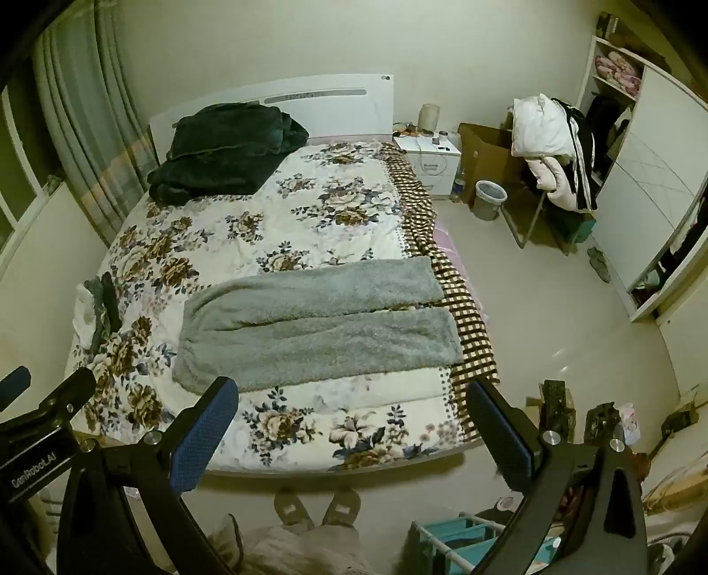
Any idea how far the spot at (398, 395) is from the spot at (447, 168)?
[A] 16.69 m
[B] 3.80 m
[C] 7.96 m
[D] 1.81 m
[D] 1.81 m
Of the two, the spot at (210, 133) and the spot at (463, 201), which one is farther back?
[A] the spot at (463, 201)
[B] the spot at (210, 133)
[A] the spot at (463, 201)
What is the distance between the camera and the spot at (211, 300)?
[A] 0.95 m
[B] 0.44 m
[A] 0.95 m
